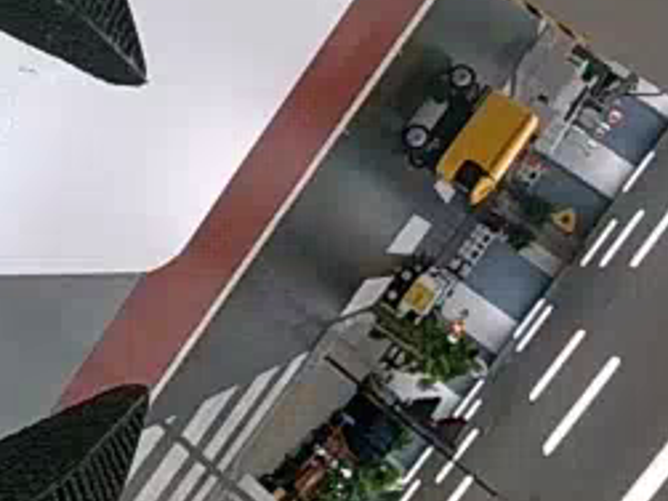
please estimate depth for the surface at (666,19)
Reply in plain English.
The surface at (666,19) has a depth from the camera of 2.027 m.
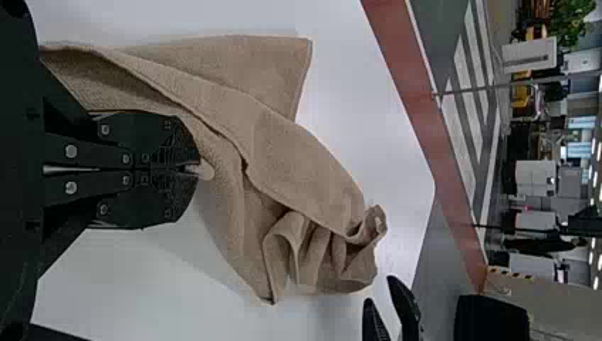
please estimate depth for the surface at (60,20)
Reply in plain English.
The surface at (60,20) has a depth from the camera of 0.222 m.
